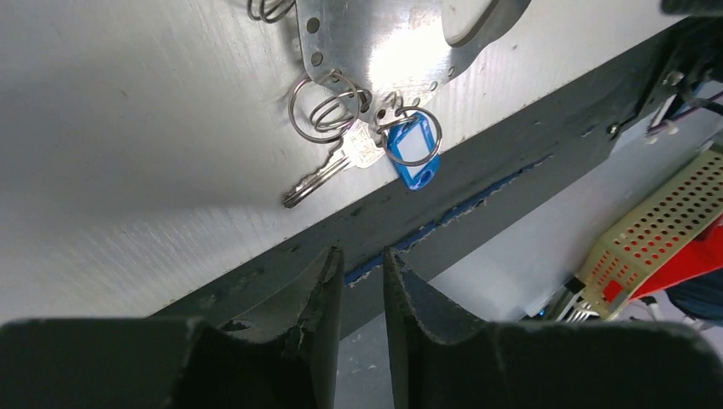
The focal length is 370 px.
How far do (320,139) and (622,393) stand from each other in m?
0.117

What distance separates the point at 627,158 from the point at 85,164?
0.458 m

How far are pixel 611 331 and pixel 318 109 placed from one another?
10.9 centimetres

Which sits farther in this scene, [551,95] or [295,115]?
[551,95]

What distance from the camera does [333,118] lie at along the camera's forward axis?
0.131 meters

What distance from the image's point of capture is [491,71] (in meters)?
0.166

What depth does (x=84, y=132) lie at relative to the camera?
8.9 centimetres

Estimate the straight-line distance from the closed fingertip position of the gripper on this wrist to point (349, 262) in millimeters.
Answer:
53

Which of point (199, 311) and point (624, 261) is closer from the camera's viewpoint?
point (199, 311)

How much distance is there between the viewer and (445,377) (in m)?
0.044

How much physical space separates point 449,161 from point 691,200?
1.907 feet

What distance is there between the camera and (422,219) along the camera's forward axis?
21.8cm

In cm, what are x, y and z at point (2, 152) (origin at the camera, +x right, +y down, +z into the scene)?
(-8.2, -1.2, 8.2)

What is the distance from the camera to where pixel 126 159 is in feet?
0.322

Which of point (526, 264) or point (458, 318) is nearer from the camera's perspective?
point (458, 318)

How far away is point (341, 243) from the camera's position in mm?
185

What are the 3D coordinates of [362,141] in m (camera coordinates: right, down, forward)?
(-0.002, -0.025, 0.145)

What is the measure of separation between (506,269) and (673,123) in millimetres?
231

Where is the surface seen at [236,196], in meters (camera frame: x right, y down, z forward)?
(-0.045, -0.004, 0.127)

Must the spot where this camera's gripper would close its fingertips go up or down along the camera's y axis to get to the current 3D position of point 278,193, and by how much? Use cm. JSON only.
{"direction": "up", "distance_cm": 2.3}

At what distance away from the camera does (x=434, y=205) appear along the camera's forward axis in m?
0.216

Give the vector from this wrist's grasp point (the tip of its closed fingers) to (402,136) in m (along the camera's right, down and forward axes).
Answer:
(0.016, -0.048, 0.004)

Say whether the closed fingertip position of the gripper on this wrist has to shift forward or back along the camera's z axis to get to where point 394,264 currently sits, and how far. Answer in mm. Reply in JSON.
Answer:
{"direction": "back", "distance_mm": 34}

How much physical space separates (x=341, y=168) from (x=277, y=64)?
0.051m

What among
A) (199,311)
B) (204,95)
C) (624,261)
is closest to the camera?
(204,95)

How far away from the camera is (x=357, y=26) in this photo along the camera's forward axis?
111mm

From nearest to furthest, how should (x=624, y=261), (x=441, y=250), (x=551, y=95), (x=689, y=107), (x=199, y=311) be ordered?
(x=199, y=311)
(x=551, y=95)
(x=441, y=250)
(x=689, y=107)
(x=624, y=261)
